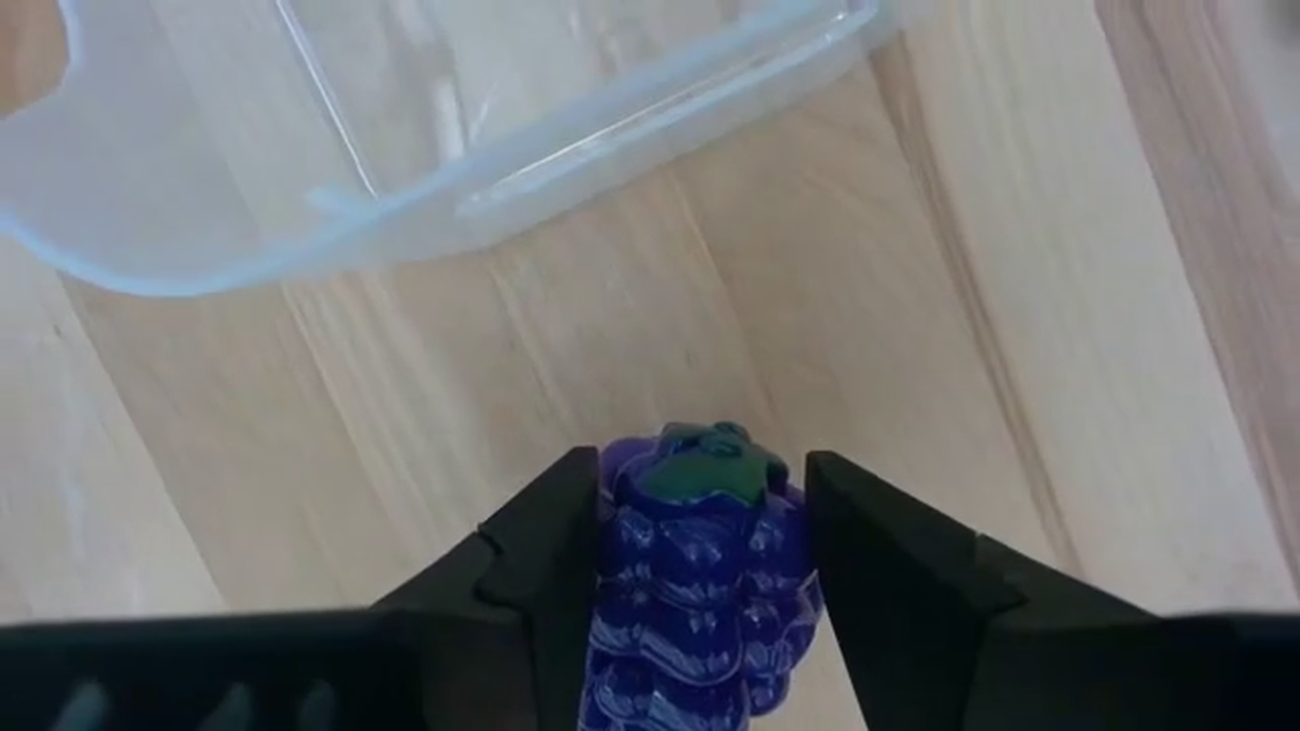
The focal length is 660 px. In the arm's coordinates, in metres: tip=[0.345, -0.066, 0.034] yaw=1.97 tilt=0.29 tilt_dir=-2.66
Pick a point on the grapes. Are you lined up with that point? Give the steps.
Grapes: at (699, 577)
Going straight down, the gripper lands at: (716, 486)
Gap right in the picture ≈ -0.003 m
Gap up in the picture ≈ -0.010 m
Picture right, in the arm's axes = (cos(yaw), sin(yaw)) = (cos(1.97), sin(1.97)) = (-0.389, 0.921)
Picture up, in the arm's axes = (-sin(yaw), cos(yaw)) = (-0.921, -0.389)
Move = gap right * picture right + gap up * picture up = -0.003 * (-0.389, 0.921) + (-0.010) * (-0.921, -0.389) = (0.010, 0.001) m
New position = tip + move = (0.345, -0.066) + (0.010, 0.001) = (0.355, -0.065) m
Length of the move = sqrt(0.010^2 + 0.001^2) = 0.010 m
Lined up (within 0.02 m)? 0.010 < 0.02, so yes
